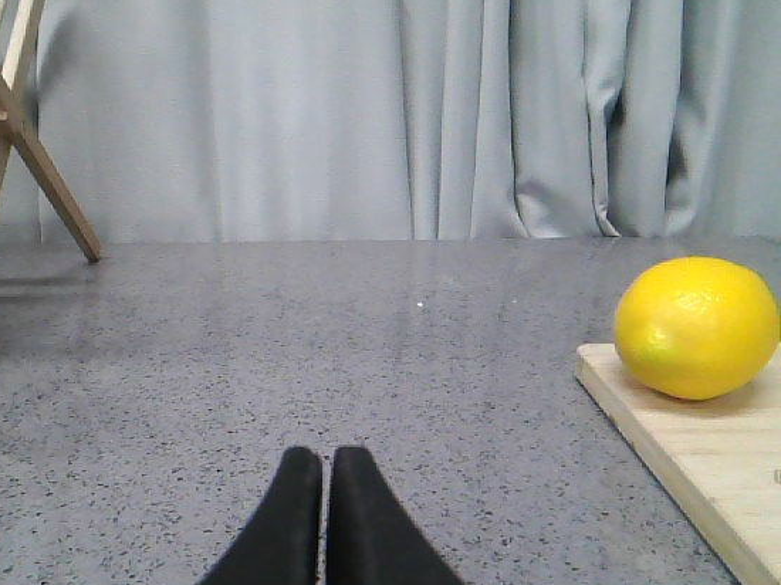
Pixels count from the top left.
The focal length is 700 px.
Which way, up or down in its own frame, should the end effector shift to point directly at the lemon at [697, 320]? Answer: Down.
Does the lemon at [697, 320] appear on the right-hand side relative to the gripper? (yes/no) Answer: yes
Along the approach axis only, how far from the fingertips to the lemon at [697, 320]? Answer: 182 millimetres.
